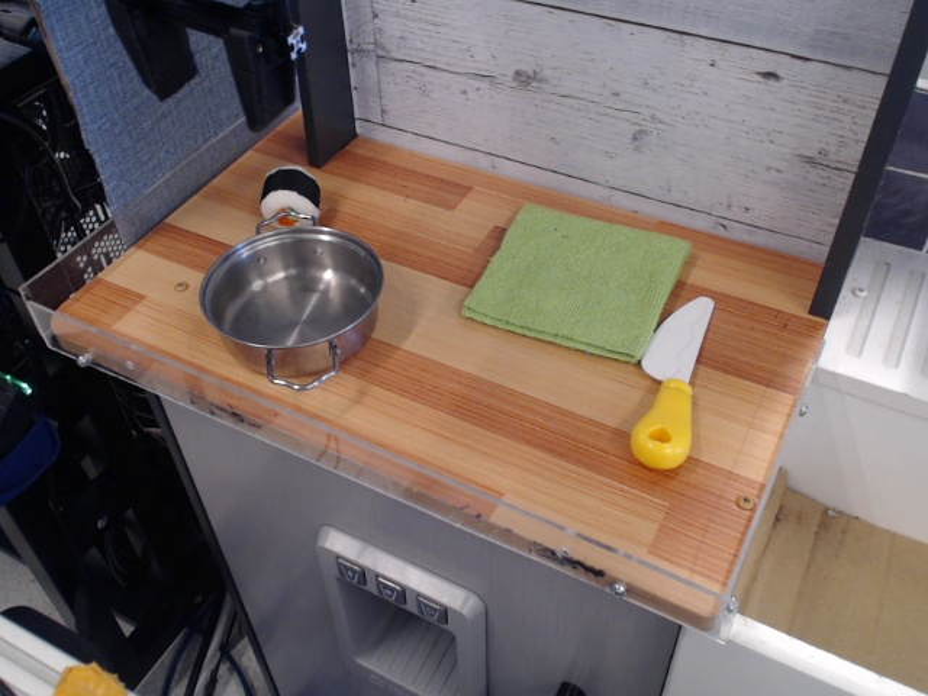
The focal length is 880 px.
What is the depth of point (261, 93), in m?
0.36
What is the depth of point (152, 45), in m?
0.38
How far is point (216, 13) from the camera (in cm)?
35.6
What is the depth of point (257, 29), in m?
0.34
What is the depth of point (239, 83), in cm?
36.2
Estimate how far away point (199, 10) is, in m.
0.36
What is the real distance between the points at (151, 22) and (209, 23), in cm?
3.7
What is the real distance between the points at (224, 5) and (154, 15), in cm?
3.6
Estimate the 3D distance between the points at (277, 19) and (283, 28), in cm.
0.4
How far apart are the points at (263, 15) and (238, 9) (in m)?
0.02
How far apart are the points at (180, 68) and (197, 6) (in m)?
0.05
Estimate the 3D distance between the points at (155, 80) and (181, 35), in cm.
2.4
